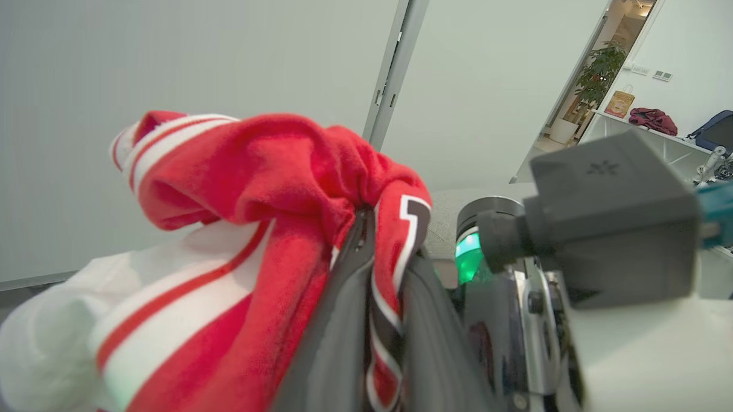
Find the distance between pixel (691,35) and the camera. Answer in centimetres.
~281.7 centimetres
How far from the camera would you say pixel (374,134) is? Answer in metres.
~0.826 metres
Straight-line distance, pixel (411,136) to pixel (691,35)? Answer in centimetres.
~409.1 centimetres
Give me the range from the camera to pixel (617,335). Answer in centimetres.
~6.9 centimetres
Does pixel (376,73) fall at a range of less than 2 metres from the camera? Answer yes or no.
yes
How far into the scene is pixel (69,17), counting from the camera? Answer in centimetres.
~40.2 centimetres
